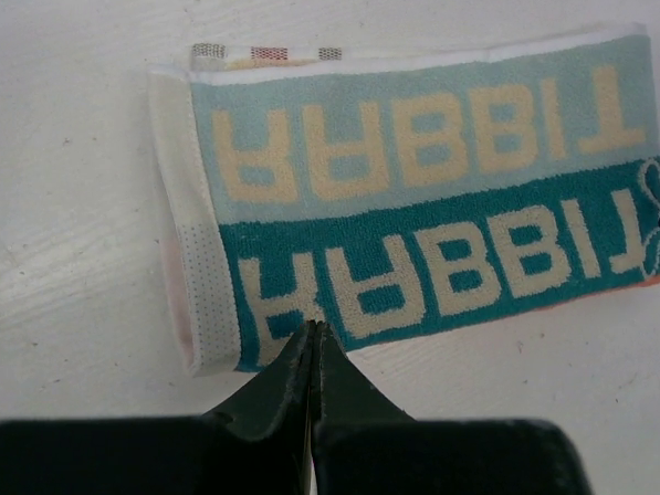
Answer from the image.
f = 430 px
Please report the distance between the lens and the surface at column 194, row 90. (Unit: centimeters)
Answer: 18.2 centimeters
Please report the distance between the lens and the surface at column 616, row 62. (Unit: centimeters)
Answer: 22.7 centimeters
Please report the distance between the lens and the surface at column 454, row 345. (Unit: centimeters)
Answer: 22.0 centimeters
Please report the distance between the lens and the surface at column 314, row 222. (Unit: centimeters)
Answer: 18.6 centimeters
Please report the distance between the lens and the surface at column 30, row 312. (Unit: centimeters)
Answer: 17.8 centimeters
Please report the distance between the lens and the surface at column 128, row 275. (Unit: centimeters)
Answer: 18.6 centimeters
